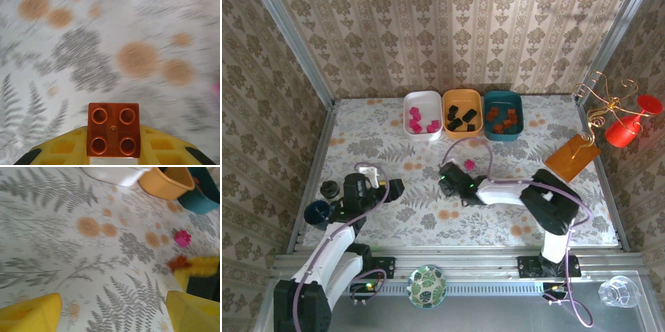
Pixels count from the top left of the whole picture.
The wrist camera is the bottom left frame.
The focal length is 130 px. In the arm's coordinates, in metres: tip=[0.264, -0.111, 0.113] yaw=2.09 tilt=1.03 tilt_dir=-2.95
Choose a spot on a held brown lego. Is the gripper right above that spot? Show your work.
Held brown lego: pixel (177, 263)
Going straight down, the gripper lands at: (77, 309)
Error right in the picture ≈ 0.156 m
Error up in the picture ≈ 0.074 m
Picture right, in the arm's axes = (cos(yaw), sin(yaw)) = (cos(2.09), sin(2.09)) = (-0.496, 0.868)
Picture up, in the arm's axes = (-sin(yaw), cos(yaw)) = (-0.868, -0.496)
Move = error right × picture right + error up × picture up = 0.156 × (-0.496, 0.868) + 0.074 × (-0.868, -0.496) = (-0.142, 0.099) m
Goal = tip + move = (0.264, -0.111) + (-0.142, 0.099) = (0.122, -0.012) m
Length of the move = √((-0.142)² + 0.099²) = 0.173 m
Lined up (within 0.02 m)? 0.173 ≥ 0.02, so no
